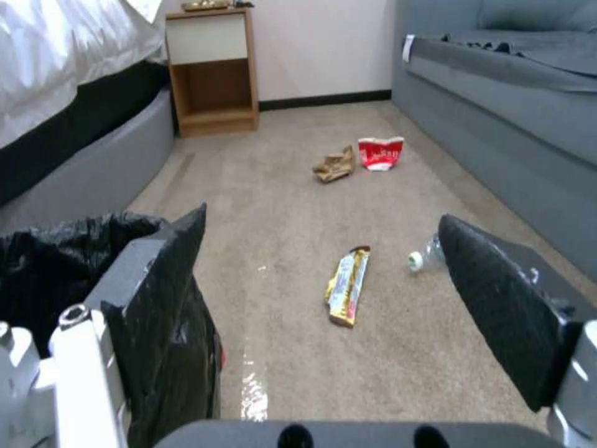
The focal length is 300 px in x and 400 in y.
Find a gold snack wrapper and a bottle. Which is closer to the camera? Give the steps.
Gold snack wrapper: at (342, 293), depth ≈ 65.7 cm
Bottle: at (432, 259), depth ≈ 72.3 cm
Compare the depths: 65.7 < 72.3
Answer: gold snack wrapper
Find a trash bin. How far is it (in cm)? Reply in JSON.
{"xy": [61, 257], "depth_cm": 35.9}
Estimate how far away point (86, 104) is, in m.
0.910
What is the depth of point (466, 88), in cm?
103.9
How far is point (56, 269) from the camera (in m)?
0.359
